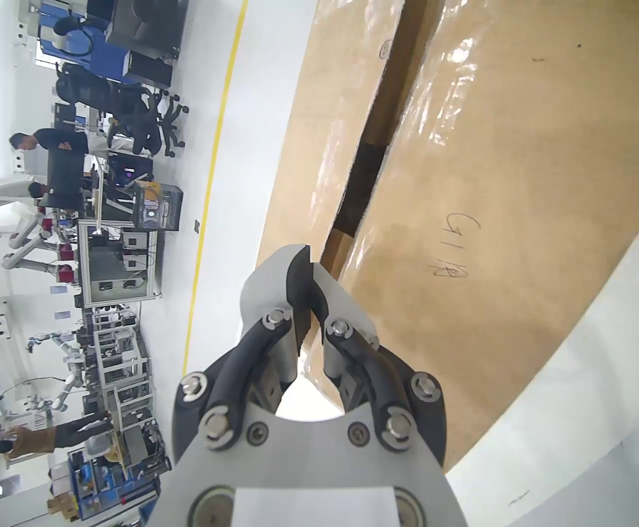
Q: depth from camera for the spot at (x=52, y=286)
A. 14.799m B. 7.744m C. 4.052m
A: C
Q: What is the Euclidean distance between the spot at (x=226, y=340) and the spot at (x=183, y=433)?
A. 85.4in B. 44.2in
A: A
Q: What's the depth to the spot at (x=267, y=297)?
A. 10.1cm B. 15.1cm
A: A
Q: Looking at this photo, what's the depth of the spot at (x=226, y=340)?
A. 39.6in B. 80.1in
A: B
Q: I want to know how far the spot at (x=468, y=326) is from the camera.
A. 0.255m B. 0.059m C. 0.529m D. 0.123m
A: D
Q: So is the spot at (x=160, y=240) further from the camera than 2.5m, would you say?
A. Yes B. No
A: A
